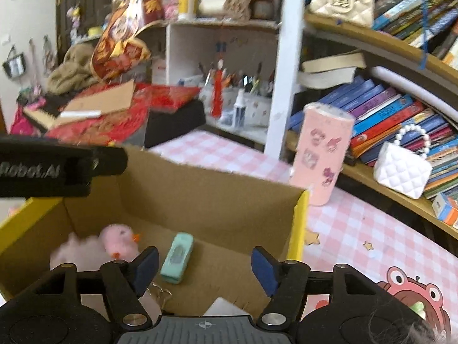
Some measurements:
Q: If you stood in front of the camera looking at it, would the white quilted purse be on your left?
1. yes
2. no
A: 1
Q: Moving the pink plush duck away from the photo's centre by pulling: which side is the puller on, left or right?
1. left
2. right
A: 1
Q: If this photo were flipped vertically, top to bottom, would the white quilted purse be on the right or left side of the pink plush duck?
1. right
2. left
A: 1
